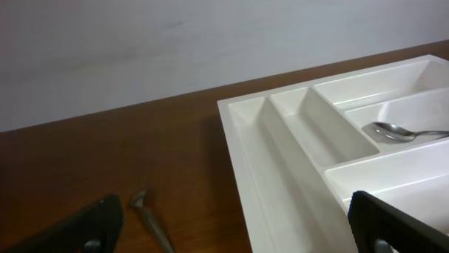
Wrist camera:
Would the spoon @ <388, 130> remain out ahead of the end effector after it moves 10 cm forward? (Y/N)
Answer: Y
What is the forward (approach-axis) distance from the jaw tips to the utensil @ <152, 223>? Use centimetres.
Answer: 13.4 cm ahead.
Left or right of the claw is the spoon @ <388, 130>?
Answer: Confirmed: right.
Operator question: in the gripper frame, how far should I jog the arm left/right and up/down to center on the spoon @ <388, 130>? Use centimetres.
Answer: It's 23.1 cm right and 10.2 cm down in the gripper's frame.
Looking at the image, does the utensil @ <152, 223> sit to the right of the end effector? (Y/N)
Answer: N
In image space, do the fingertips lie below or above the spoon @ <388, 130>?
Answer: The fingertips appear below the spoon @ <388, 130> in the photo.
